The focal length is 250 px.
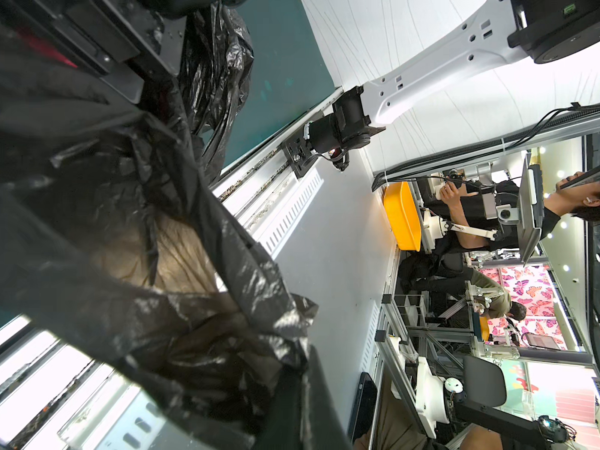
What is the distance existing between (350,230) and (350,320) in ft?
0.621

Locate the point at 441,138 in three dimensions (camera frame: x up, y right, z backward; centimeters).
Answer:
(22.4, 39.2, -68.6)

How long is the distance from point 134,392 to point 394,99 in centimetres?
43.8

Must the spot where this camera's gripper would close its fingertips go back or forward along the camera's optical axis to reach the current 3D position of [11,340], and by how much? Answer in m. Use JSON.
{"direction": "forward", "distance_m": 0.069}

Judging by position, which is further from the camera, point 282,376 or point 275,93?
point 275,93

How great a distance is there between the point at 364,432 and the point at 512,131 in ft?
2.385

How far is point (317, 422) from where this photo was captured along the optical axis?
6.3cm

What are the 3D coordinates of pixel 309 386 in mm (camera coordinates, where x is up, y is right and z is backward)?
(-44, 3, -74)

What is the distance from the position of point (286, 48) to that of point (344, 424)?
672 millimetres

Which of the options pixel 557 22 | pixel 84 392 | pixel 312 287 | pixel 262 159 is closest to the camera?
pixel 84 392

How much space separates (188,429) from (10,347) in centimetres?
16.5

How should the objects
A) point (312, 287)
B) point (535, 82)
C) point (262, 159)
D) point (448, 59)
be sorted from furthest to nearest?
1. point (535, 82)
2. point (312, 287)
3. point (262, 159)
4. point (448, 59)

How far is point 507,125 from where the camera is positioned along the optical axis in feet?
1.998

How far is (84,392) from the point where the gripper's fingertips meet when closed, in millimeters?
197

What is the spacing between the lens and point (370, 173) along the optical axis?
78.9 centimetres

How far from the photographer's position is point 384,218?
843 millimetres

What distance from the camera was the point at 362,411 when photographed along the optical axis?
1.651 ft

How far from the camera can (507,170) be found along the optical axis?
2.163 feet

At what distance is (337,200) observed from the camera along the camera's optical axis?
57.2 centimetres

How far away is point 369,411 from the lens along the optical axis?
0.523 metres

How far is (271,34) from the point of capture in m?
0.451

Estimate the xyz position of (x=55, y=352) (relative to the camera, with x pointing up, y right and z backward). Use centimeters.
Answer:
(-8.4, -17.2, -18.1)

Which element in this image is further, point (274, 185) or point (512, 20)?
point (274, 185)

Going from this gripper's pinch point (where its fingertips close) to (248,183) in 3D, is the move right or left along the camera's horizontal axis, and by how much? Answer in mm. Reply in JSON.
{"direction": "left", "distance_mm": 73}

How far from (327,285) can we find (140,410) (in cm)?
32.7

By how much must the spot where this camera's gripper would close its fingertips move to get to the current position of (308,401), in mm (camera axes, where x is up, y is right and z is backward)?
(4, 2, 28)

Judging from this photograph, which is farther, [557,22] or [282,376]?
[557,22]
